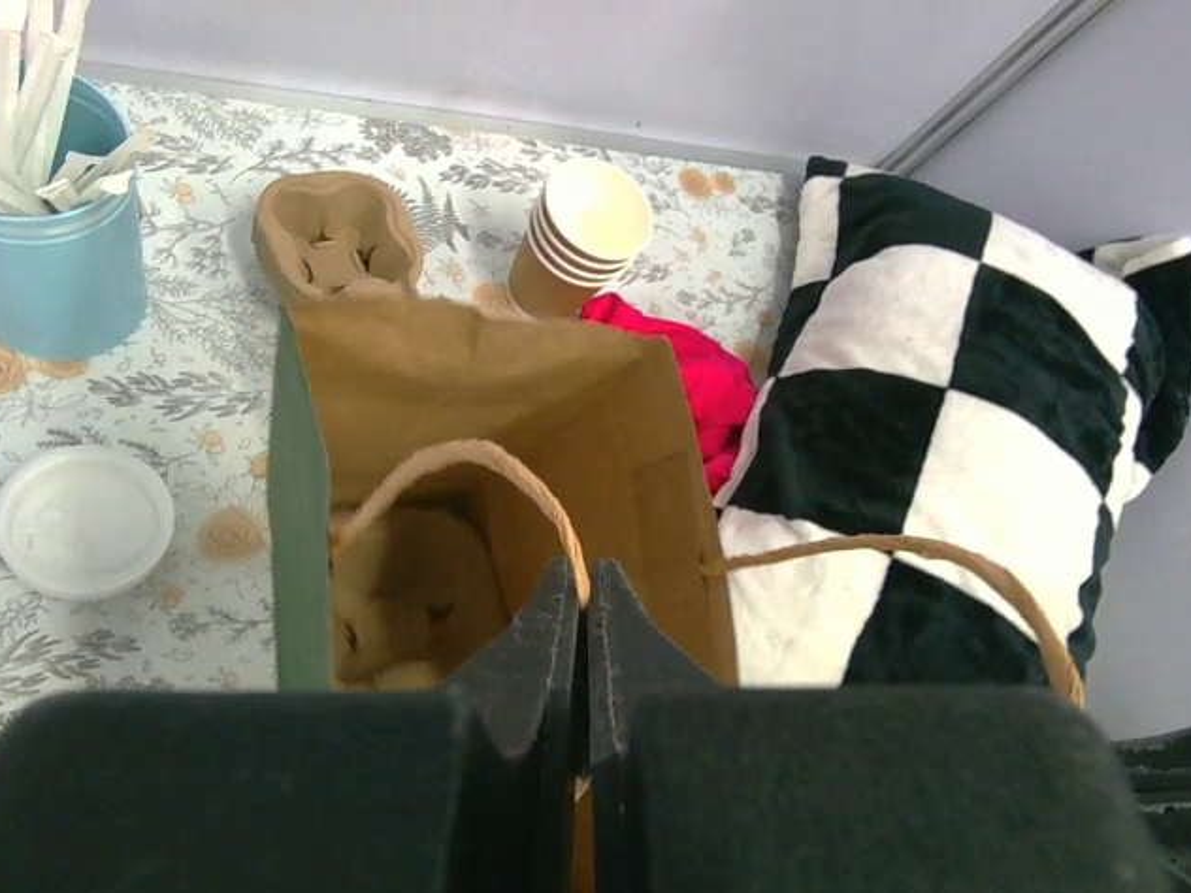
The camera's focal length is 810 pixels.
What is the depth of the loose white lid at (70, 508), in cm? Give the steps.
Actual size ≈ 9.7 cm
Endpoints: (25, 463), (142, 580)
Size in pixels = √((142 - 25)² + (580 - 463)²) = 165 px
Distance from the camera = focal length × actual size / size in pixels = 810 × 9.7 / 165 = 47.6 cm
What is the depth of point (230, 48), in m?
0.639
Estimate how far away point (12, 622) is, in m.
0.473
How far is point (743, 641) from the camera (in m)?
0.529
